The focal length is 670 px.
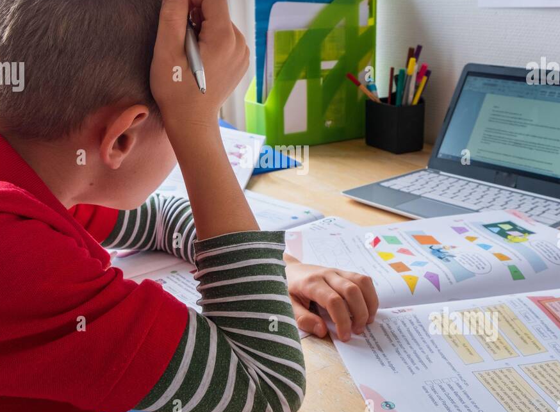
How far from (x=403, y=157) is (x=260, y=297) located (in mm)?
768

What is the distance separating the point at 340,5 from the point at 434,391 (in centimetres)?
100

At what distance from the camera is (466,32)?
1.28 m

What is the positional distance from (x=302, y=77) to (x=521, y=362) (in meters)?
0.91

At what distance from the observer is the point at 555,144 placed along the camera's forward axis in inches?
41.0

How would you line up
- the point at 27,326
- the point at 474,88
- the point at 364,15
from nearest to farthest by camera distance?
the point at 27,326, the point at 474,88, the point at 364,15

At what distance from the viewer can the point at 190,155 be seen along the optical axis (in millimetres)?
649

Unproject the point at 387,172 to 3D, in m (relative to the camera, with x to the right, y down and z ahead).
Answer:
(0.19, -0.06, 1.22)

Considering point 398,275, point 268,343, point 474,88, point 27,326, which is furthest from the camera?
point 474,88

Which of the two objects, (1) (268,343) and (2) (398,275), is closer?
(1) (268,343)

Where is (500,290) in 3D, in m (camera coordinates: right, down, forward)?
(0.25, 0.09, 0.76)

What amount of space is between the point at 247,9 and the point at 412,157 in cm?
80

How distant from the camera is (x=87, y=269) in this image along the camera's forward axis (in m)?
0.53

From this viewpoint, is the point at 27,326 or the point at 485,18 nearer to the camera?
the point at 27,326

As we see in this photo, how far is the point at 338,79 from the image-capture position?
4.75 ft

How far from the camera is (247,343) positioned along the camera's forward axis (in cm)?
60

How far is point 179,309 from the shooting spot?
0.56 metres

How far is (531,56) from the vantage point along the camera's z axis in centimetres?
117

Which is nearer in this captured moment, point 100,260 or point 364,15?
point 100,260

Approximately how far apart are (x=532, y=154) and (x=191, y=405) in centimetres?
74

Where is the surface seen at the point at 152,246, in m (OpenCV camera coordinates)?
(-0.18, 0.06, 0.94)

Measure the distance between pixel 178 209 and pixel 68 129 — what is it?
352mm

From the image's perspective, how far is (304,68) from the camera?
140 centimetres
